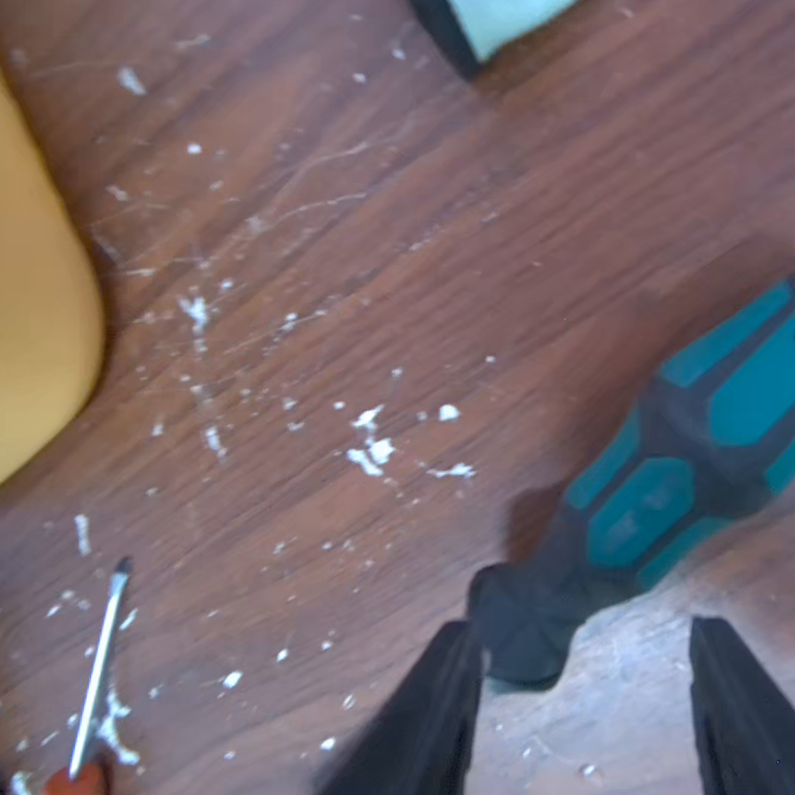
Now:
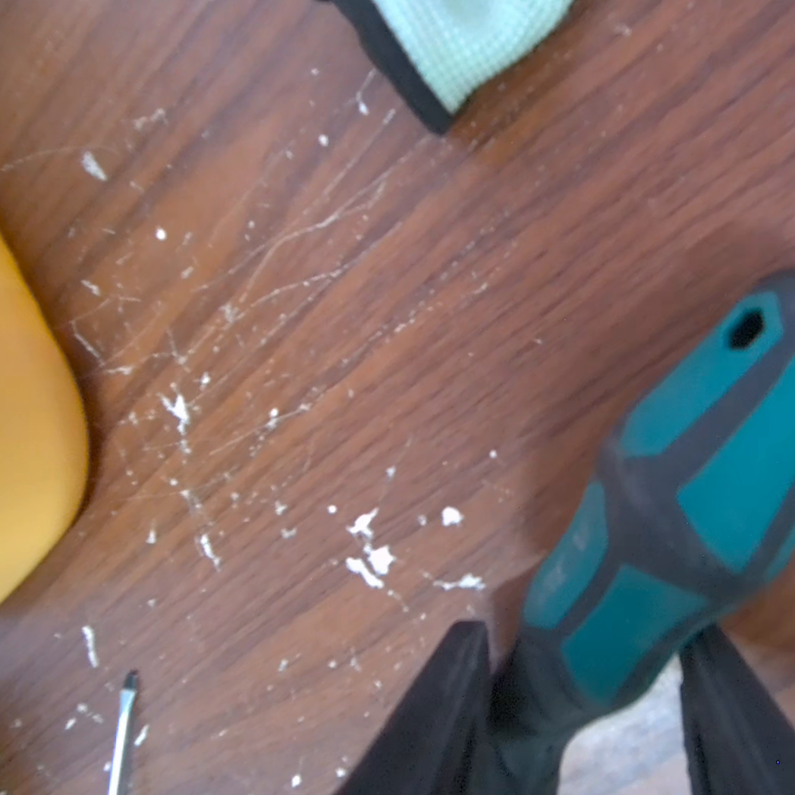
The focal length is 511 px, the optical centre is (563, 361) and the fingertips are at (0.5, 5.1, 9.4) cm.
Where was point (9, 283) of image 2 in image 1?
[45, 179]
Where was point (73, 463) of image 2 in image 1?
[87, 356]
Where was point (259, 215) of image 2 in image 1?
[293, 138]
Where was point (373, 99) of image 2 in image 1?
[410, 46]
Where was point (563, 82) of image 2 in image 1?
[573, 49]
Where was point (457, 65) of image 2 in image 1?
[492, 23]
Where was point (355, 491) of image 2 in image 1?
[362, 389]
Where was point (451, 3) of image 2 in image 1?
out of view
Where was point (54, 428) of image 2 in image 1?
[79, 317]
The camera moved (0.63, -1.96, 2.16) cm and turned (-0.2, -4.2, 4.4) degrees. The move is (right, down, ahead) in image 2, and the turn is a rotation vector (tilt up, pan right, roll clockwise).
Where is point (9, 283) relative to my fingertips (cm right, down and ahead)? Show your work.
In image 1: (45, 179)
Lens distortion: small
Corrected for the turn = (45, 179) rotated by (0.2, 4.2, -4.4) degrees = (104, 226)
Disparity in x = 104 - 9 = 95 px
Pixels from centre = 104 - 563 = -459 px
Depth = (focal length * move right - pixels from centre * move ahead) / disparity = (511 * 0.63 - (-459) * 2.16) / 95 = (321.93 - (-991.44)) / 95 = 1313.37 / 95 = 13.8 cm
Right of the camera ≈ -15.1 cm
Down from the camera ≈ -2.0 cm
Offset = (right, down, depth) - fingertips = (-15.1, -2.0, 13.8) - (0.5, 5.1, 9.4) = (-15.6, -7.1, 4.4) cm
Is that point where the fingertips would close? no
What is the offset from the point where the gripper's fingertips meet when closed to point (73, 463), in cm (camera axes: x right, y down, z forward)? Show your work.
In image 1: (87, 356)
Lens distortion: small
Corrected for the turn = (87, 356) rotated by (0.2, 4.2, -4.4) degrees = (153, 387)
Disparity in x = 153 - 73 = 80 px
Pixels from centre = 153 - 563 = -410 px
Depth = (focal length * move right - pixels from centre * move ahead) / disparity = (511 * 0.63 - (-410) * 2.16) / 80 = (321.93 - (-885.6)) / 80 = 1207.53 / 80 = 15.1 cm
Right of the camera ≈ -14.6 cm
Down from the camera ≈ 2.8 cm
Offset = (right, down, depth) - fingertips = (-14.6, 2.8, 15.1) - (0.5, 5.1, 9.4) = (-15.1, -2.3, 5.7) cm
Is that point where the fingertips would close? no
